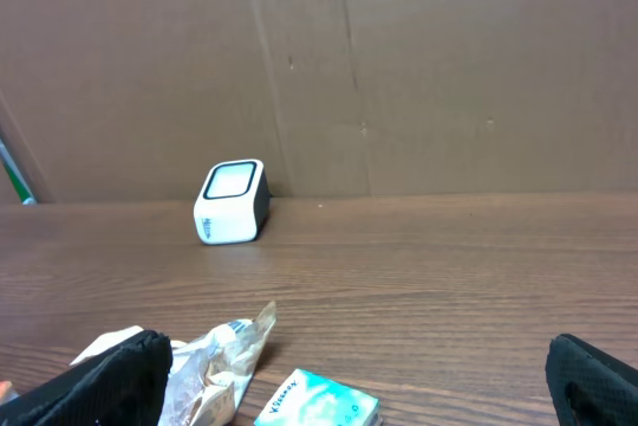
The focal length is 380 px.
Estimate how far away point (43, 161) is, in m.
0.837
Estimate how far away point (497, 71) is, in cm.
52.5
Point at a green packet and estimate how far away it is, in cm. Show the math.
Pixel: (312, 401)
Endpoints: (272, 397), (375, 397)
Apparent span = 375 - 272 = 103 px
True span ~ 7.5 cm
Depth = focal length * true span / apparent span = 380 * 7.5 / 103 = 27.7 cm
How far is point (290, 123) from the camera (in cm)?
63.9
